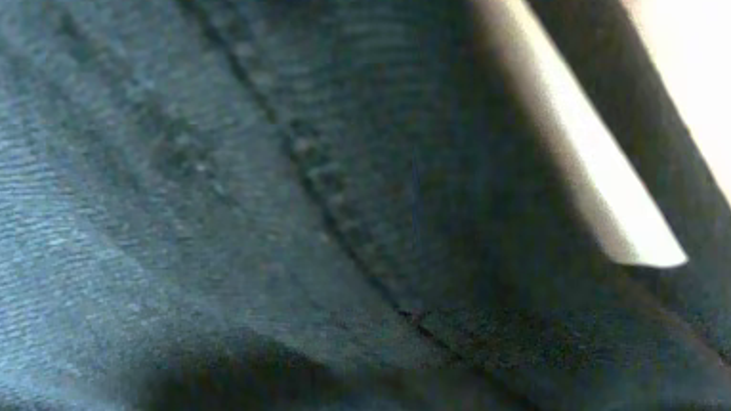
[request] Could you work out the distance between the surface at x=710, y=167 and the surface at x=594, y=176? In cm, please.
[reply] Around 1.6 cm, point to point.
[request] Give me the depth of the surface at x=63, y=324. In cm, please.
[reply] 8.6 cm or so.
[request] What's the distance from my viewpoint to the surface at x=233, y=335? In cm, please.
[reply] About 8.6 cm.
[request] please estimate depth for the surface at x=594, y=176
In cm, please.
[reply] Maybe 7.8 cm.
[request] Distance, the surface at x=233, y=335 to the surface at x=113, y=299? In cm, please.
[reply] My estimate is 1.6 cm.
